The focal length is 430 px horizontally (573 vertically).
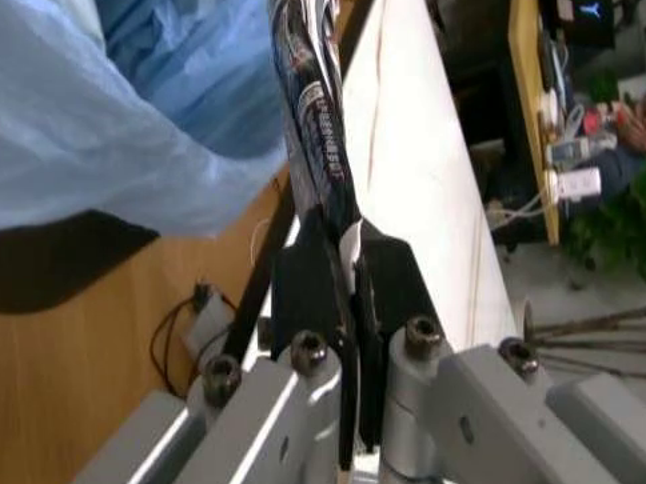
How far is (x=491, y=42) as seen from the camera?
137.6cm

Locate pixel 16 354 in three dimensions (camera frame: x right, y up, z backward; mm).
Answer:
(-600, -165, -792)

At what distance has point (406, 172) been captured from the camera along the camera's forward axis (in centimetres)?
52.9

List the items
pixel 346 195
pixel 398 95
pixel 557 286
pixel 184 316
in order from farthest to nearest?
pixel 557 286, pixel 184 316, pixel 398 95, pixel 346 195

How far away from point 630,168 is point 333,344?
7.538 feet

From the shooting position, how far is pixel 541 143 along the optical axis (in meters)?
1.548

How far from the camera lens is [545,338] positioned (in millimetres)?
2415

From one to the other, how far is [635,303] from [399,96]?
100.85 inches

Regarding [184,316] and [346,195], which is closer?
[346,195]

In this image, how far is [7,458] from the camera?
2.534ft

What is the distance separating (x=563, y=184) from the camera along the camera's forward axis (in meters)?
1.636

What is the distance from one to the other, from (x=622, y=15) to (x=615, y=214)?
1.123m

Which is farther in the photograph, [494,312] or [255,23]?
[494,312]

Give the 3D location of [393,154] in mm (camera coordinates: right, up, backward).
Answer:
(79, 76, -500)

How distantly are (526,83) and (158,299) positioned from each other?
1.192m

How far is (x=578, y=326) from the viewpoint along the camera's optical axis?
7.560 feet

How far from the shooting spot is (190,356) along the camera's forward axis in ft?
3.706

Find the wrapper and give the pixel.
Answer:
(310, 104)
